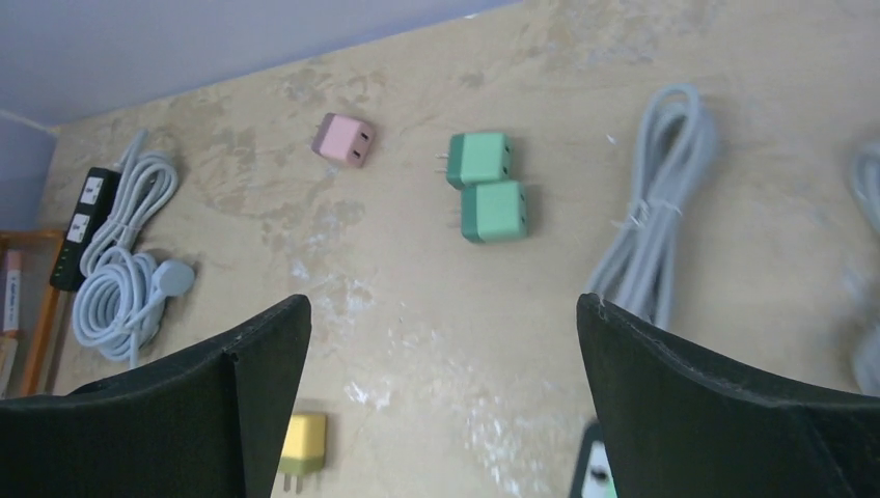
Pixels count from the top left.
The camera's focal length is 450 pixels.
The pink plug located at column 344, row 139, left or right of the fingertips, and how much?
a. left 0.09 meters b. right 0.09 meters
Answer:
a. left 0.09 meters
How close are the fingertips to the green plug located at column 477, row 165, distance-wise?
a. 0.47 meters b. 0.21 meters
Answer:
b. 0.21 meters
